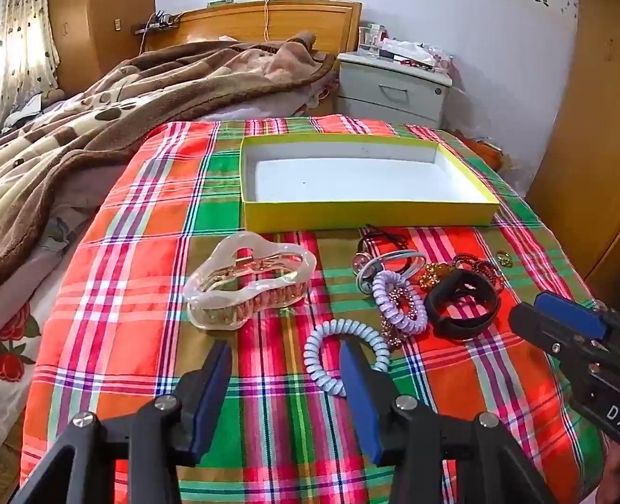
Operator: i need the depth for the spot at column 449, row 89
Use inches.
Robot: 31.6 in
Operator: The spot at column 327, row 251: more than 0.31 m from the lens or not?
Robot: no
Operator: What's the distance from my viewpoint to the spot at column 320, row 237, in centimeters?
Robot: 25.4 cm
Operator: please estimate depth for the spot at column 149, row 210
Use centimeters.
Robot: 27.3 cm
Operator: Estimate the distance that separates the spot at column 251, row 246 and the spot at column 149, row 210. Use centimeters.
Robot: 15.7 cm
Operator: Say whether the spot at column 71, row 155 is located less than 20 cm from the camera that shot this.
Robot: no
